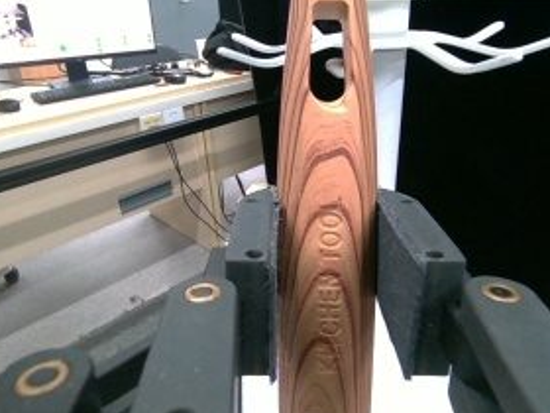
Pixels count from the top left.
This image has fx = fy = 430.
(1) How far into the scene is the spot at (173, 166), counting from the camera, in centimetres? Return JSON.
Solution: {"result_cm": 159.2}
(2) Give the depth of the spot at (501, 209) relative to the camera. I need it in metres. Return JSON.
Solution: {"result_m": 1.148}
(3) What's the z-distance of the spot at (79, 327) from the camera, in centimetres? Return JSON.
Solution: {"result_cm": 148.8}
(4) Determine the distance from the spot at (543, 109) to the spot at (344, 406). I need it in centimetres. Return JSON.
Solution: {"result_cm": 111.8}
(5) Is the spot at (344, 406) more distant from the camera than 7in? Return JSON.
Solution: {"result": false}
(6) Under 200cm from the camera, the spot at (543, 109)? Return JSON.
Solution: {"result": true}
